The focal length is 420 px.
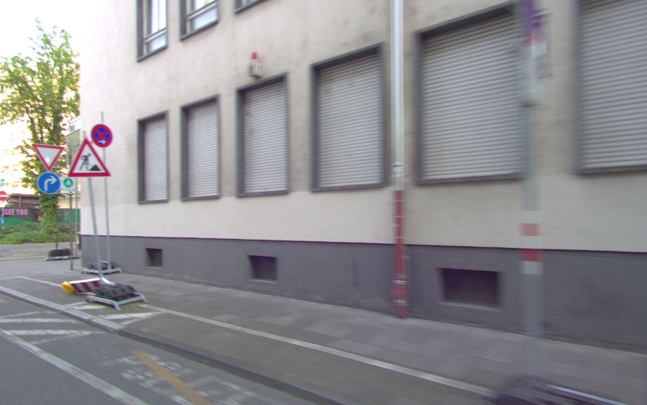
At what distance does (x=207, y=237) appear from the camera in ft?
27.5

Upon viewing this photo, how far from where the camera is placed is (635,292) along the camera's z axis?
4.44m

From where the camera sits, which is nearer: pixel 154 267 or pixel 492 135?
pixel 492 135

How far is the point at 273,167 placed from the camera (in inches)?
299

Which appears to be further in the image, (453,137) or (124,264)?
(124,264)

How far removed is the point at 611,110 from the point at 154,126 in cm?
889

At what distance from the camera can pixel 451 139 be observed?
573 centimetres

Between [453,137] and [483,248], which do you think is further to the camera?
[453,137]

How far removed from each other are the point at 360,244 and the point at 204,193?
13.1 feet

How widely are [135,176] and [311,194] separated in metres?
5.59

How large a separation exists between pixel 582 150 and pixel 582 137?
0.14 m

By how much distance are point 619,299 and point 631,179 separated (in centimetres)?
117

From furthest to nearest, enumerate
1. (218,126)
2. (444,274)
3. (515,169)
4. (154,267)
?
(154,267) > (218,126) > (444,274) > (515,169)

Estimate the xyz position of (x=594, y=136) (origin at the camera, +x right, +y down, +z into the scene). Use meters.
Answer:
(2.91, -0.69, 4.82)

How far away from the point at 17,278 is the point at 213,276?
20.0 feet

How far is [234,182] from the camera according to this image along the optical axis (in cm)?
798

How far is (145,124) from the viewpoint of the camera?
1013 centimetres

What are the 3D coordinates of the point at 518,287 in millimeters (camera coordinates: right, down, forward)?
(2238, 954, 5017)

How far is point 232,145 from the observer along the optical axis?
8029 mm

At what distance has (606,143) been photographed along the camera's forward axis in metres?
4.74

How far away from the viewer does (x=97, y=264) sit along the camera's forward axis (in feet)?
34.0

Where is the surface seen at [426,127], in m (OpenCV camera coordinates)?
(1.39, -0.99, 5.90)

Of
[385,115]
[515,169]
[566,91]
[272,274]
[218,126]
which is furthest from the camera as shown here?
[218,126]
